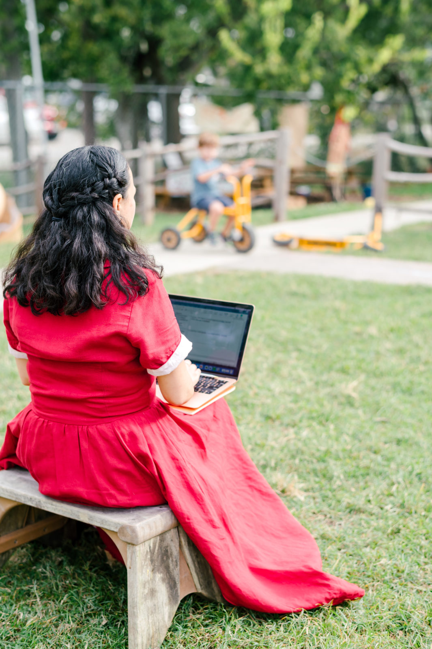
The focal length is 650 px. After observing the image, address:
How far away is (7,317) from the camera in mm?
1972

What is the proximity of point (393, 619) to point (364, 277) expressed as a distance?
16.5ft

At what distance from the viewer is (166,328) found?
1.79 meters

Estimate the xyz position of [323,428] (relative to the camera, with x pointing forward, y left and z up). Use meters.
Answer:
(3.53, -0.58, -0.57)

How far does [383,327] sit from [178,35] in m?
9.72

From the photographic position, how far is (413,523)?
271 cm

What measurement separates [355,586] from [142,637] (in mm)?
764

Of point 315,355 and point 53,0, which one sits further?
point 53,0

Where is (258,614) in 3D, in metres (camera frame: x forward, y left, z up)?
(2.16, -0.14, -0.97)

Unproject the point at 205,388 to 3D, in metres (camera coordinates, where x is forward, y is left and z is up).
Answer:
(2.23, 0.04, -0.22)

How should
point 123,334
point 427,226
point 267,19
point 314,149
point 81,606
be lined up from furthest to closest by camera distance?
point 314,149, point 267,19, point 427,226, point 81,606, point 123,334

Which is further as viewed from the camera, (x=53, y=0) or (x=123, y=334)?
(x=53, y=0)

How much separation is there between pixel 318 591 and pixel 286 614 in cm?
13

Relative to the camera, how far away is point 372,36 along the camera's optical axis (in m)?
15.9

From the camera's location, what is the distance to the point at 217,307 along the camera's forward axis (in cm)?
237

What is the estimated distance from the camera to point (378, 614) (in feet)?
7.16

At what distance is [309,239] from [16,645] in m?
6.95

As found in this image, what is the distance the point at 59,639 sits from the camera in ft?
6.77

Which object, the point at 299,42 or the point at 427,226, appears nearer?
the point at 427,226

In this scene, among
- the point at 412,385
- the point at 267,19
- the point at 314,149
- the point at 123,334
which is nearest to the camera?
the point at 123,334

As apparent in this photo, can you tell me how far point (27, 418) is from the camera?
6.67 ft

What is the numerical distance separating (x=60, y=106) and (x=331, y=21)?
6.77 metres

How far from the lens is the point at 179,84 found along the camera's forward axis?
49.5 feet
